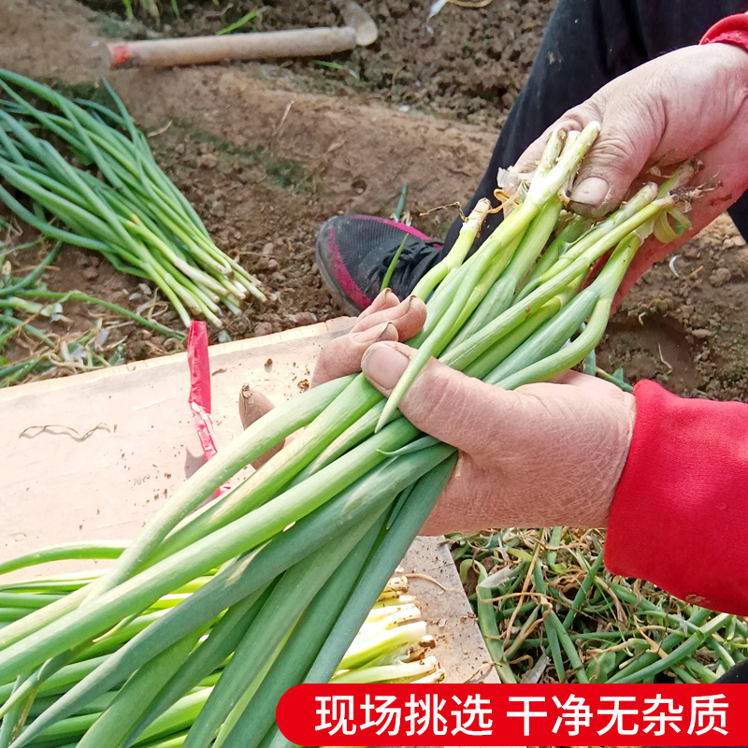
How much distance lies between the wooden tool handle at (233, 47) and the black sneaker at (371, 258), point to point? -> Roughly 40.7 centimetres.
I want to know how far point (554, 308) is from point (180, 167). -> Looks like 68.9 centimetres.
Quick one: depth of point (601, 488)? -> Roughly 70.1 centimetres.
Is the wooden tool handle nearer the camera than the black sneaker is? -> nope
